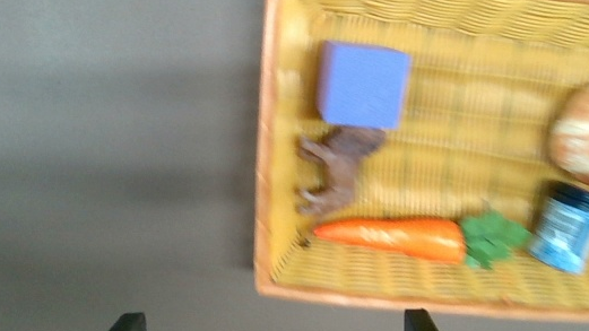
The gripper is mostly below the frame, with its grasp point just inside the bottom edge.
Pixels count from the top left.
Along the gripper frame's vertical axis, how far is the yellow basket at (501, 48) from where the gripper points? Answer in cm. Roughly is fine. Move the gripper 13 cm up.
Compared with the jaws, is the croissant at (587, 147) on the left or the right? The answer is right.
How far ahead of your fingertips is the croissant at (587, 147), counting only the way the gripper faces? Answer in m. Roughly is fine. 0.23 m in the pointing direction.
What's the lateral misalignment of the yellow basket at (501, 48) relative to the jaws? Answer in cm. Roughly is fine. Approximately 19 cm to the right.
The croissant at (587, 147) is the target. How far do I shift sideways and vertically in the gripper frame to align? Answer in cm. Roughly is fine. Move 26 cm to the right and 4 cm up.
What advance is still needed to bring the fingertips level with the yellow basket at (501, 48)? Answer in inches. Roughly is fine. 10 in from the fingertips.
